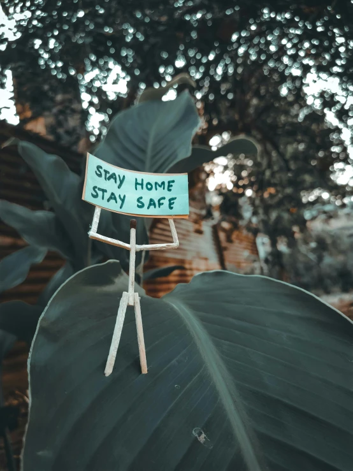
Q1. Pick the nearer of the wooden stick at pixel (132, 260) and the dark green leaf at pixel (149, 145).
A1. The wooden stick.

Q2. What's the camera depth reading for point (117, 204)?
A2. 210 millimetres.

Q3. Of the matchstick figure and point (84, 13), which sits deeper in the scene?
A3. Point (84, 13).

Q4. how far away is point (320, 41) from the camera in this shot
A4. 523 millimetres.

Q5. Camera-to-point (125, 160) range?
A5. 340 millimetres.

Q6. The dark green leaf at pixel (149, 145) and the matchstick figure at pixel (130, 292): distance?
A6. 193 millimetres.

